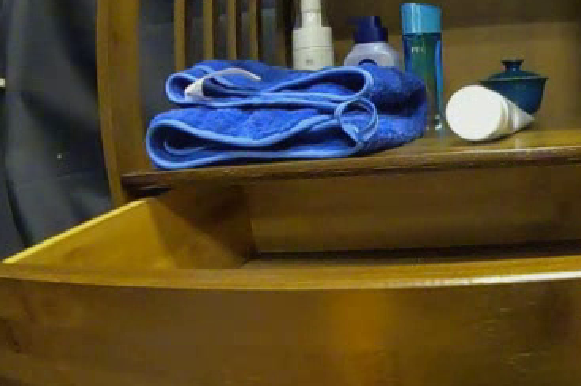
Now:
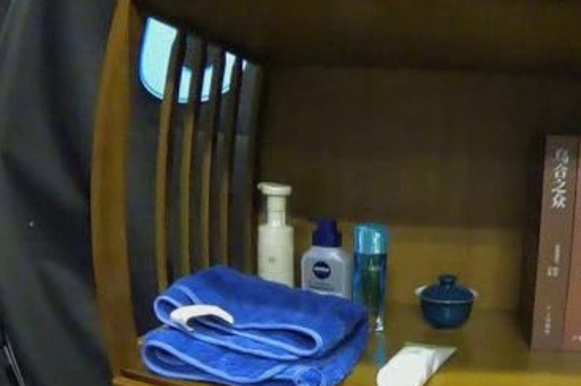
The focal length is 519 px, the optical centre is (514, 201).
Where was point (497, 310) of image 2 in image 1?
[572, 105]
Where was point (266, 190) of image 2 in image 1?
out of view
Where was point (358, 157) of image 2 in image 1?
out of view
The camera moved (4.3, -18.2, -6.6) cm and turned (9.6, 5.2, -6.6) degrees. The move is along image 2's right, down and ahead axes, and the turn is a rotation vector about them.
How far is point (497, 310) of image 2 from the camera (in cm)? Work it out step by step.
Match in image 1: (572, 105)
Lens distortion: too large to triangulate
Depth ≈ 69.8 cm
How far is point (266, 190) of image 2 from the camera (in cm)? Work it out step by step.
Match in image 1: out of view, so can't triangulate
Depth ≈ 55.2 cm
